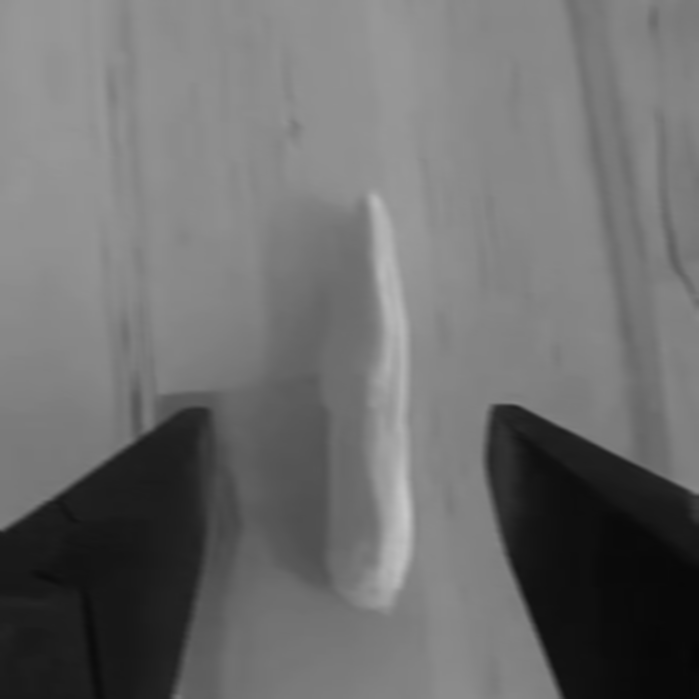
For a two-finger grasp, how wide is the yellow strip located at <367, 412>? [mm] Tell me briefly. The width across the yellow strip located at <367, 412> works out to 14 mm.
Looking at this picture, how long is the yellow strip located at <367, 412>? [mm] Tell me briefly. Along its longest axis, the yellow strip located at <367, 412> measures 68 mm.
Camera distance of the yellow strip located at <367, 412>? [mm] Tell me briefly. Along the camera's viewing axis, the yellow strip located at <367, 412> is 117 mm out.
